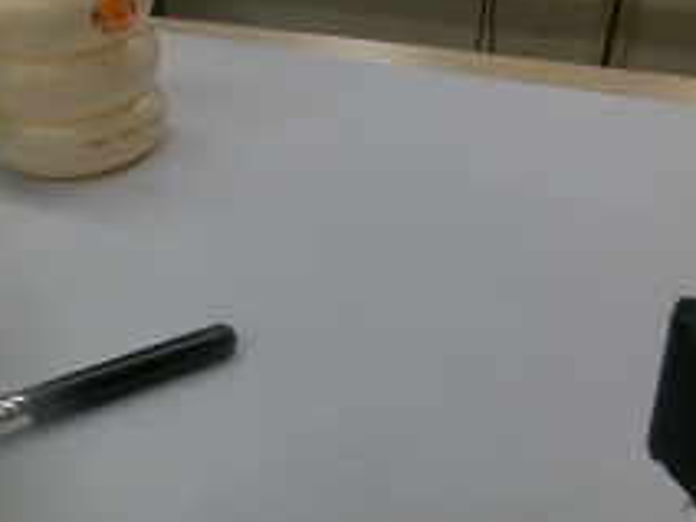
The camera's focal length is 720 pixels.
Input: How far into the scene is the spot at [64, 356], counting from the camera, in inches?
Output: 9.8
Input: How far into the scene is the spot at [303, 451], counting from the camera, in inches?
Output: 8.5
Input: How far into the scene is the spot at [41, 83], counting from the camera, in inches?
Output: 12.8
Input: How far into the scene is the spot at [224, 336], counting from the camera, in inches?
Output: 9.7
